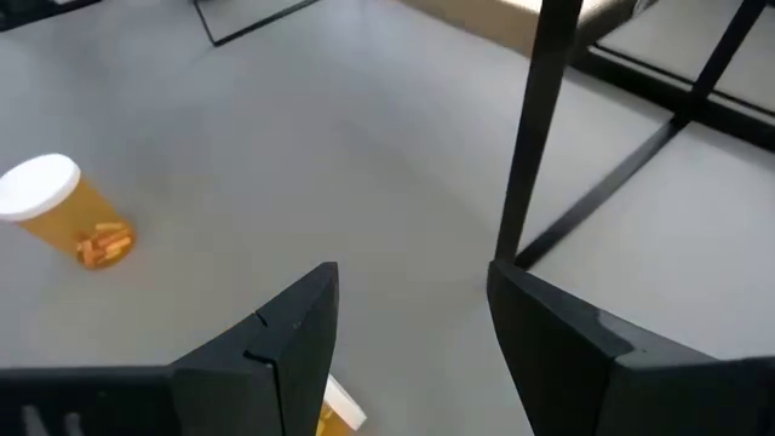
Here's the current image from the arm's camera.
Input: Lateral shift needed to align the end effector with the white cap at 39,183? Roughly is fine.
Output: 21 cm left.
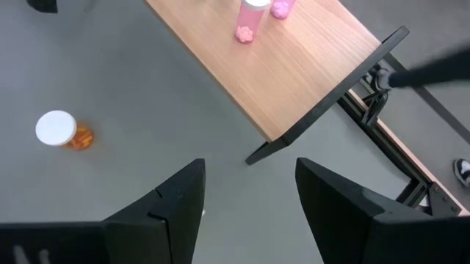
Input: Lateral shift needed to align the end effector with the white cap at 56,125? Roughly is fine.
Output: 24 cm left.
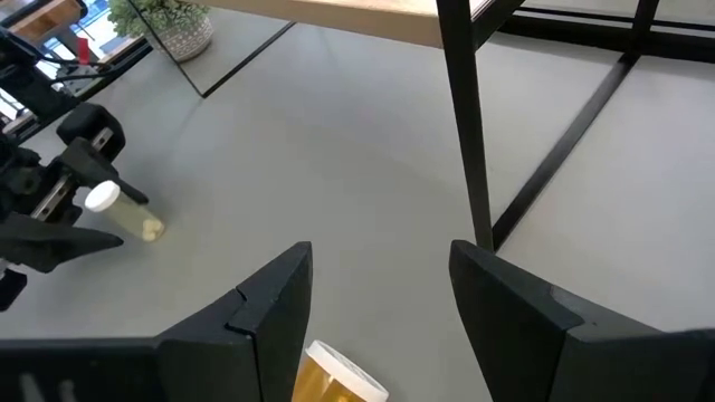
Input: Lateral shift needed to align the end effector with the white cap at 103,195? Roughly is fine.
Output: 21 cm left.
